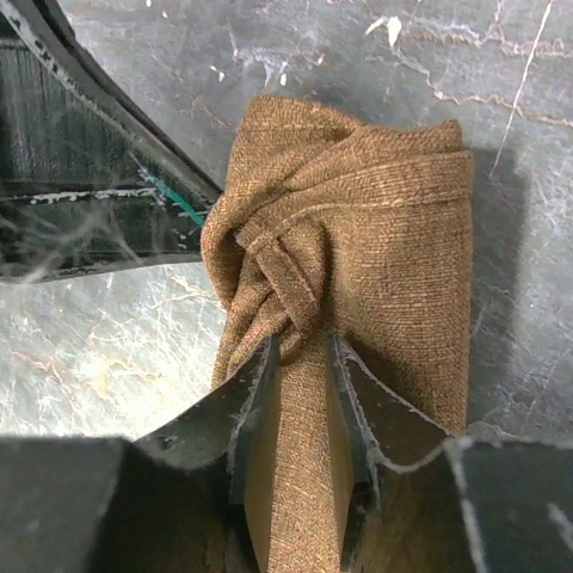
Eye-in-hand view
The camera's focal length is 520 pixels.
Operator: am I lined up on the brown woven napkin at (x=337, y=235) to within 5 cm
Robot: Yes
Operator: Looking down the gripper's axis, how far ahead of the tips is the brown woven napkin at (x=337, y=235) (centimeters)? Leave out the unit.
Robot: 1.9
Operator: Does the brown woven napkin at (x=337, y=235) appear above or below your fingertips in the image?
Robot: Above
